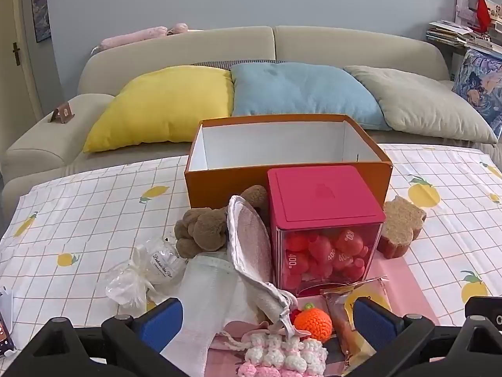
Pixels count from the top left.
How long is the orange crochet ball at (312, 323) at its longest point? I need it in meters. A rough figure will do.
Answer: About 0.04m
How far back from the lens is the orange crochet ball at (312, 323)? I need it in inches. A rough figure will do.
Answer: About 11in
